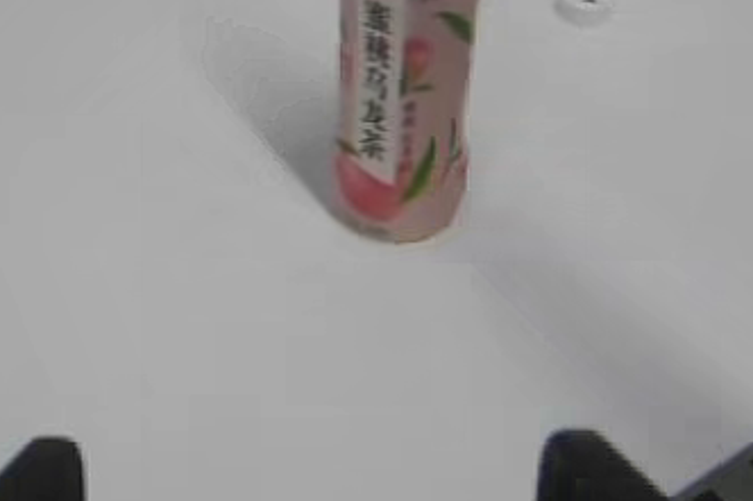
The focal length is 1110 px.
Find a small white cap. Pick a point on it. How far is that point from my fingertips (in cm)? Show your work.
Where the fingertips would meet: at (306, 480), depth: about 12.0 cm
Small white cap: at (586, 7), depth: about 61.0 cm
Forward = object depth - fingertip depth = 61.0 - 12.0 = 49.0 cm
Right of the fingertips: about 16.2 cm
Down from the fingertips: about -12.9 cm
Total distance = sqrt(forward^2 + right^2 + down^2) = sqrt(49.0^2 + 16.2^2 + (-12.9)^2) = 53.2 cm
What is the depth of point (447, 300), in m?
0.48
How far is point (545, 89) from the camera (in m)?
0.58
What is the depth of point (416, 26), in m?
0.42
